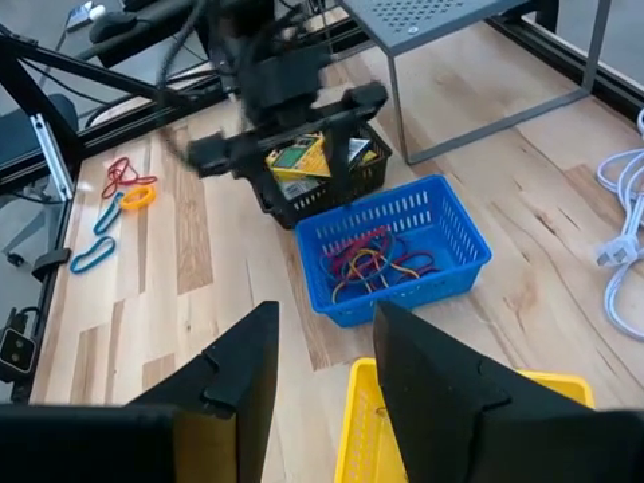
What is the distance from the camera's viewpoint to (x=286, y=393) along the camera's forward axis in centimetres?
39.0

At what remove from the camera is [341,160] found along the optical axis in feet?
1.269

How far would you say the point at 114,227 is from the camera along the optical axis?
61.3cm

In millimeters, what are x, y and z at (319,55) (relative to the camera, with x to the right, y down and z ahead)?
(-2, -141, 330)

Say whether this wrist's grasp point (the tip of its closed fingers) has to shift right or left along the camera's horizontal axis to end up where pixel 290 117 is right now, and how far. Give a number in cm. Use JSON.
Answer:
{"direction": "left", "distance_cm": 2.8}

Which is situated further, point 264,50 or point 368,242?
point 368,242

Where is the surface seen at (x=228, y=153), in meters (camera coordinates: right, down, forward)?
(-0.079, -0.074, 0.361)

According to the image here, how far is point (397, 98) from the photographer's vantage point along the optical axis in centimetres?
47.4

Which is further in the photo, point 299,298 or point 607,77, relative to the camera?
point 607,77

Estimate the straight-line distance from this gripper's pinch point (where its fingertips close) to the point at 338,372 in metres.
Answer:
0.299

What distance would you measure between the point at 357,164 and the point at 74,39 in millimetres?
946

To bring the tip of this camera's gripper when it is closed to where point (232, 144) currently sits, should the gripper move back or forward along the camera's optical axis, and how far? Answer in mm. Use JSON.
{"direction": "forward", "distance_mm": 254}

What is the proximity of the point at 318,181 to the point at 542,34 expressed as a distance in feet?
1.266

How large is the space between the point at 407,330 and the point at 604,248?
1.182ft

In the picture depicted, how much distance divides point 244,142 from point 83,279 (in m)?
0.348

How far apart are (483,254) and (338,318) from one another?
13.3 centimetres

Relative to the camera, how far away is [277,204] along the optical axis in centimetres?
38.3

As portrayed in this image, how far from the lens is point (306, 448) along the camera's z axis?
35.5cm

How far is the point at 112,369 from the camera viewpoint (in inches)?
17.82

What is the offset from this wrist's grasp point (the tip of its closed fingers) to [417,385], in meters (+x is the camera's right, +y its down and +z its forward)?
(0.016, 0.007, -0.031)

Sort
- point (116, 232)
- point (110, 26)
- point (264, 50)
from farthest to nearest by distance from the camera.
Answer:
point (110, 26)
point (116, 232)
point (264, 50)

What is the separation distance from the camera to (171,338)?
1.510 ft

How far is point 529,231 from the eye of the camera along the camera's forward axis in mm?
437

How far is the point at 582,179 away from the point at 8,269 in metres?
2.264

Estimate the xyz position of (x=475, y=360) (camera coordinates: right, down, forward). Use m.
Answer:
(0.025, 0.020, 0.074)

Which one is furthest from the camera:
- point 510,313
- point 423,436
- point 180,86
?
point 180,86
